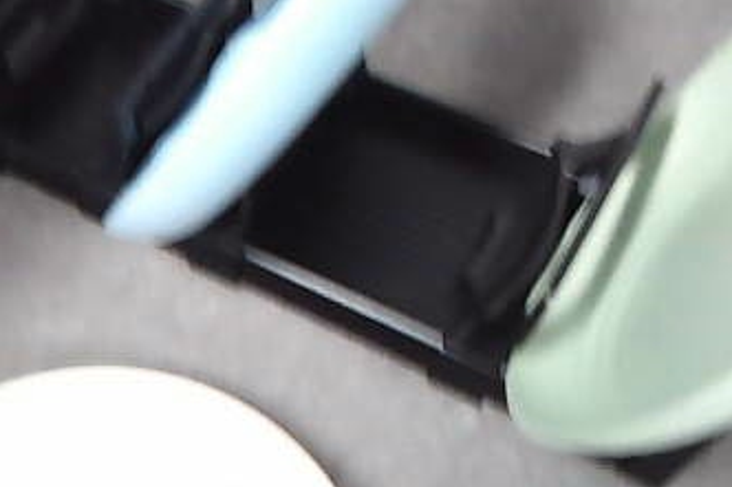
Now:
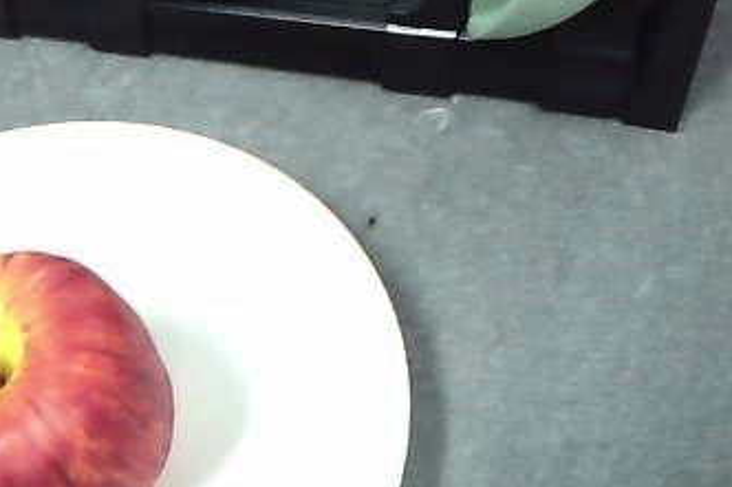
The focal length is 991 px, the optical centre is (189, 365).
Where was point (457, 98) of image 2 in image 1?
[487, 408]
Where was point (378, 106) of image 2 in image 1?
[420, 399]
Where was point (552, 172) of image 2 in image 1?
out of view
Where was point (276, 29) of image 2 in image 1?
[350, 311]
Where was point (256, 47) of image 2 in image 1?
[330, 314]
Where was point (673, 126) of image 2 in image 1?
out of view
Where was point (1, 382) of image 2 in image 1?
out of view
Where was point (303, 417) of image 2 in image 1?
out of view
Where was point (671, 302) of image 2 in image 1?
out of view
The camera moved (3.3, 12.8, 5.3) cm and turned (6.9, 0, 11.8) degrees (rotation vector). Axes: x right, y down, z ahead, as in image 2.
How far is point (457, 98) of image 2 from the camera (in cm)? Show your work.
Match in image 1: (487, 408)
Lens distortion: small
Without the rotation = (487, 408) rotated by (-6.9, 0, -11.8) degrees = (504, 465)
Parallax in y = 465 - 98 = 367 px
Pixels from centre = 465 - 365 = 100 px
Depth = (focal length · move down - pixels from centre · move ahead) / parallax = (991 · 12.8 - 100 · 5.3) / 367 = (12684.8 - 530) / 367 = 12154.8 / 367 = 33.1 cm
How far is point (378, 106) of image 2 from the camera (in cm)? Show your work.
Match in image 1: (420, 399)
Lens distortion: small
Without the rotation = (420, 399) rotated by (-6.9, 0, -11.8) degrees = (436, 470)
Parallax in y = 470 - 106 = 364 px
Pixels from centre = 470 - 365 = 105 px
Depth = (focal length · move down - pixels from centre · move ahead) / parallax = (991 · 12.8 - 105 · 5.3) / 364 = (12684.8 - 556.5) / 364 = 12128.3 / 364 = 33.3 cm
